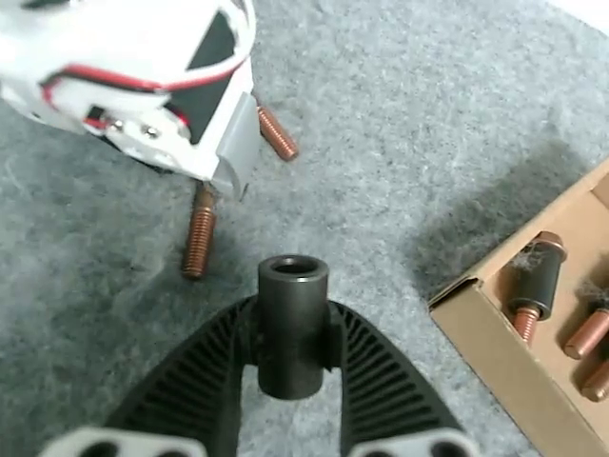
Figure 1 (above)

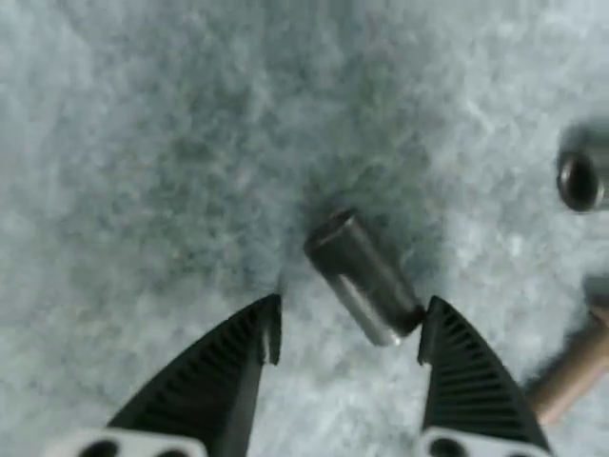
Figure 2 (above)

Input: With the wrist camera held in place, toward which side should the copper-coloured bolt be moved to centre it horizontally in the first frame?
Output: right
